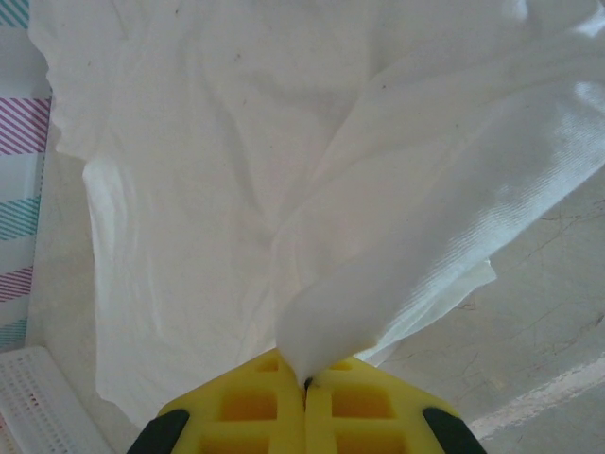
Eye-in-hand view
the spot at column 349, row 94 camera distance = 0.234 meters
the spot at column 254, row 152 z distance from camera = 0.290 meters
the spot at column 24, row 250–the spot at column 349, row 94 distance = 0.648 meters
